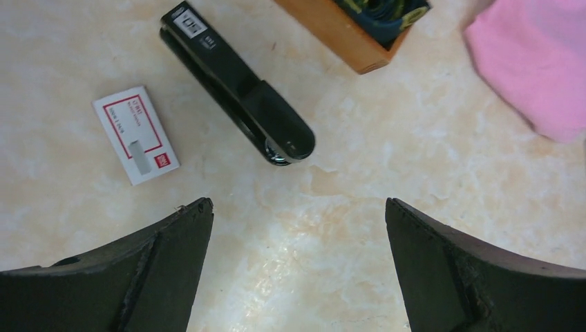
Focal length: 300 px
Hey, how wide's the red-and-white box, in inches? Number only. 1.5
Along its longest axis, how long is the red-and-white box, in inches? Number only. 2.7
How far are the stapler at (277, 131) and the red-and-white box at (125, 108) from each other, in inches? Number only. 4.6
